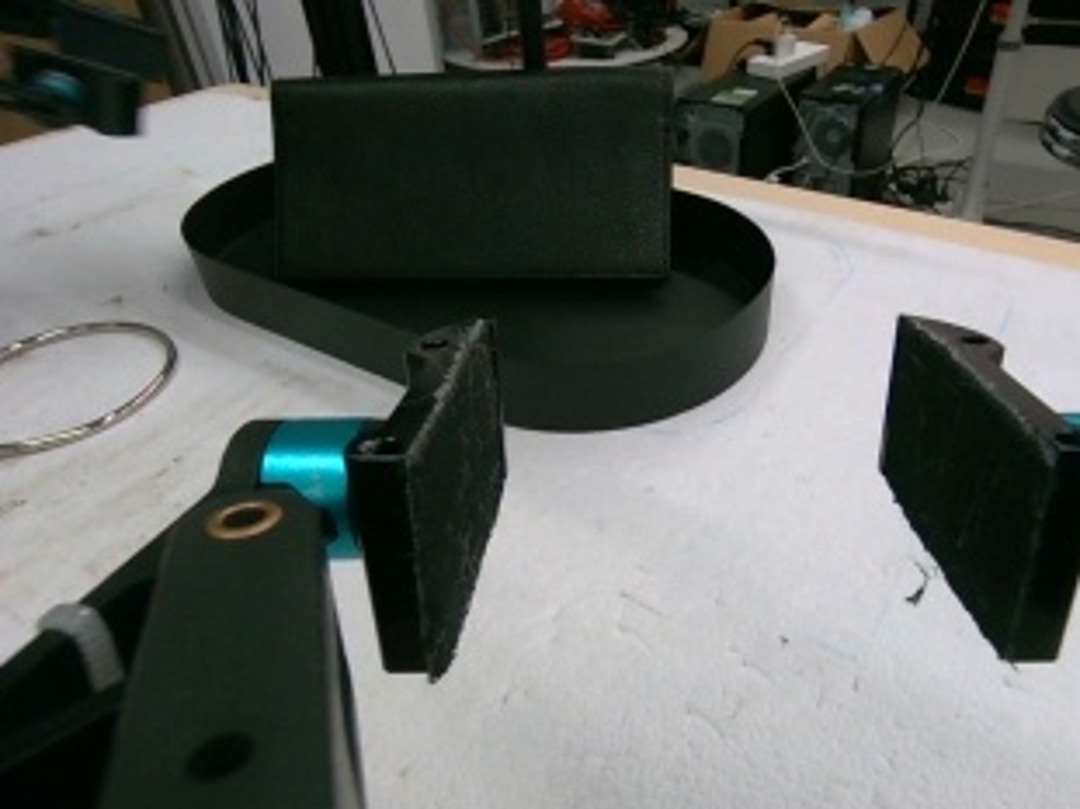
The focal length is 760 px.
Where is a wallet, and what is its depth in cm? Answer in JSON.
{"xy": [484, 175], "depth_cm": 33.8}
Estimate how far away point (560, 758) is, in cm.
17.6
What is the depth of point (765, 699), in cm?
18.6
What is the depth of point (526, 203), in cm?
33.8
